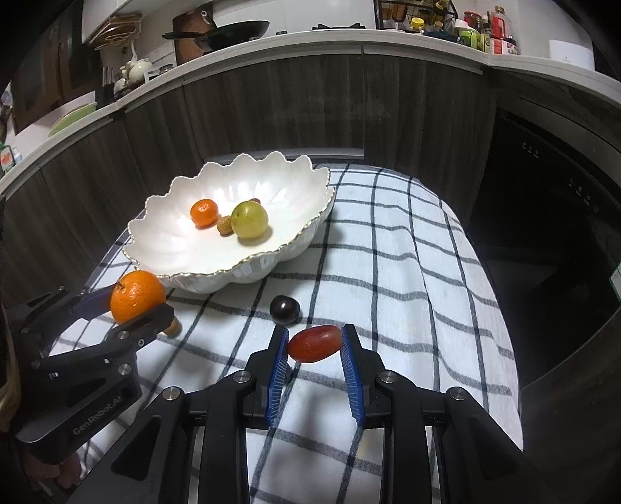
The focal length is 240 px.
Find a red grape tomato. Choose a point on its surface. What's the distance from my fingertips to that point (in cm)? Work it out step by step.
Where the fingertips would meet: at (316, 334), depth ≈ 12.9 cm
Red grape tomato: at (315, 344), depth ≈ 10.8 cm
Forward = object depth - fingertip depth = 10.8 - 12.9 = -2.1 cm
Right of the fingertips ≈ -0.1 cm
Down from the fingertips ≈ -0.1 cm
Straight-line distance = √(forward² + right² + down²) = √((-2.1)² + (-0.1)² + (-0.1)²) = 2.1 cm
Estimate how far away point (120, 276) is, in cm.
28.1
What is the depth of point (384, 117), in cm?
57.4
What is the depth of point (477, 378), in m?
0.147
